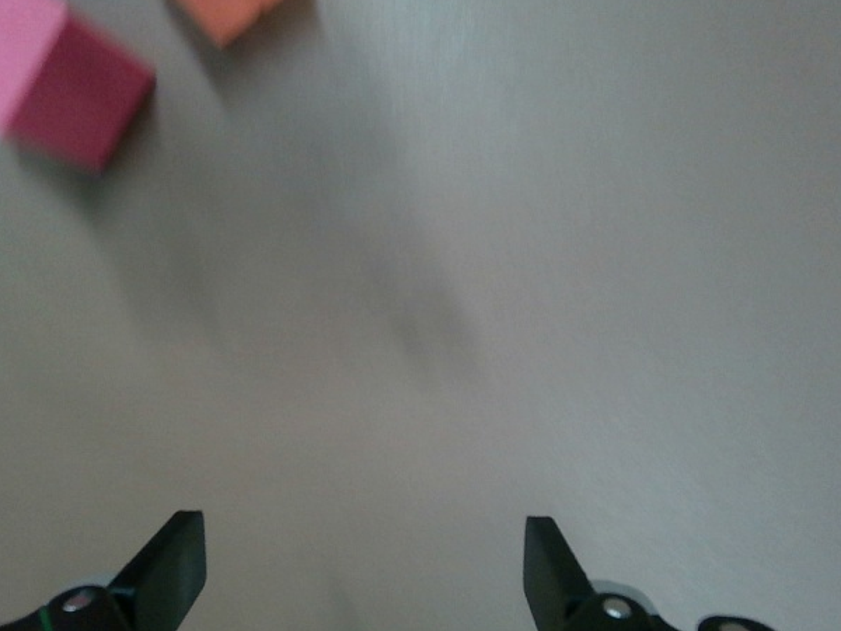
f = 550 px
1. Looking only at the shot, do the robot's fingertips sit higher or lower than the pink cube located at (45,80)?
The robot's fingertips are lower in the shot.
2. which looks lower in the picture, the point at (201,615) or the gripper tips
The point at (201,615) is lower in the picture.
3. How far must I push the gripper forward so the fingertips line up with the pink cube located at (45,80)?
3.1 inches along the approach axis.
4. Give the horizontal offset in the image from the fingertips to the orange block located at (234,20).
Estimate: 2.8 inches left.
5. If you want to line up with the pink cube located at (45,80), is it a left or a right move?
From what I can see, left.
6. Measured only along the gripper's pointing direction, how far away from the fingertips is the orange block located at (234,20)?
Still 4.6 inches.
